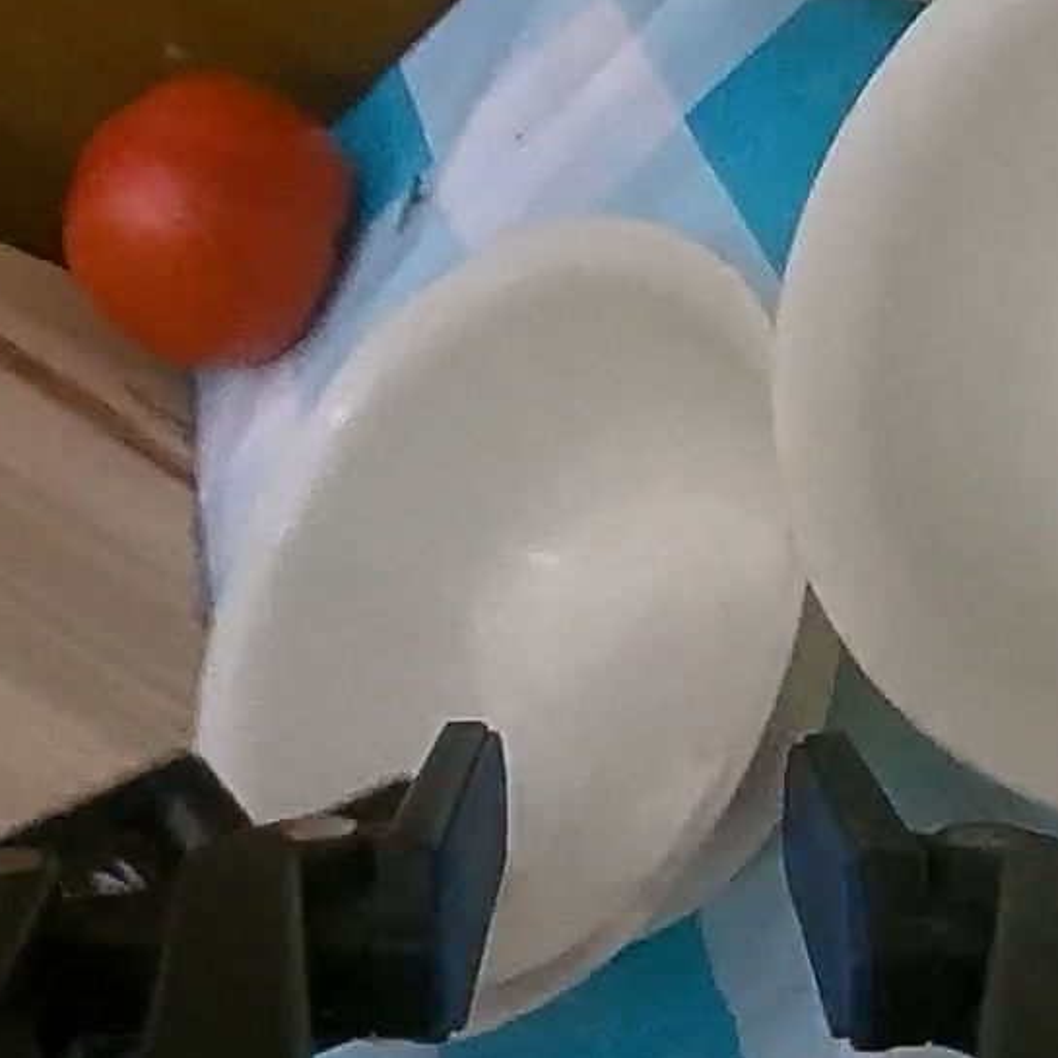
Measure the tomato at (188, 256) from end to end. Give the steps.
Physical span ~ 6.4 cm
Endpoints: (146, 348), (265, 90)
Span in the image = sqrt((265 - 146)**2 + (348 - 90)**2) = 284 px
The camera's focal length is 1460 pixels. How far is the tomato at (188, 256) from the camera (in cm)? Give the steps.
Distance = focal length * physical span / span in the image = 1460 * 6.4 / 284 = 32.9 cm
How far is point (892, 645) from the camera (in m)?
0.14
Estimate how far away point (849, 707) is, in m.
0.18
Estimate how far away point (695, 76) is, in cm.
27.3
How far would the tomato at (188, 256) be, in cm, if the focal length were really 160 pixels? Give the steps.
Distance = focal length * physical span / span in the image = 160 * 6.4 / 284 = 3.6 cm
